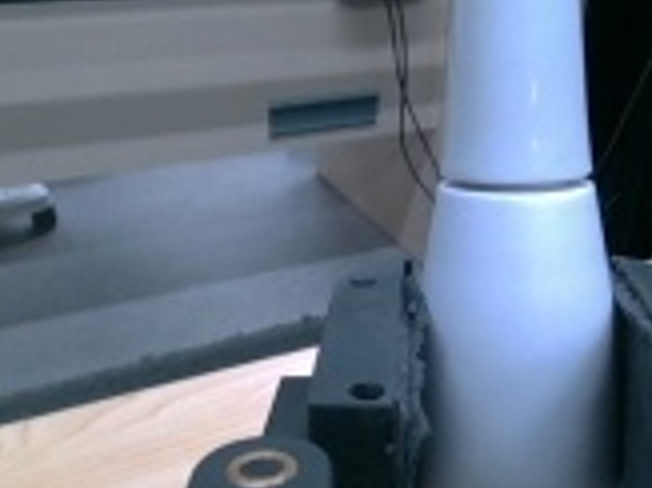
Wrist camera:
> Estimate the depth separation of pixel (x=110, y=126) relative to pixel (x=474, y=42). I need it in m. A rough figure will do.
around 1.3 m
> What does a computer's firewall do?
Filters network traffic to block unwanted connections
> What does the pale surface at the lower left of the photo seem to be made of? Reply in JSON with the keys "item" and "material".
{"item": "pale surface at the lower left", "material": "wood or a wood-look laminate"}
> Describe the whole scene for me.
A smooth, glossy white object with a seam around it stands upright between dark gripper jaws. Behind it are a grey surface and a beige panel with a dark rectangular slot, with thin dark wires hanging nearby. Part of a light wood-grained surface shows at the lower left.
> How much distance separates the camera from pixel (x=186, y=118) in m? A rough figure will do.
around 1.4 m
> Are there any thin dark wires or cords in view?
Yes, thin dark wires hang down near the top of the photo.
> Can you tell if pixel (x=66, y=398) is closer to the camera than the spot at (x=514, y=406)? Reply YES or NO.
NO
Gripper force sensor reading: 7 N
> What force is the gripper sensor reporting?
7 newtons
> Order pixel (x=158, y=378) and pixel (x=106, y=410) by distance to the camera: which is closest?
pixel (x=106, y=410)
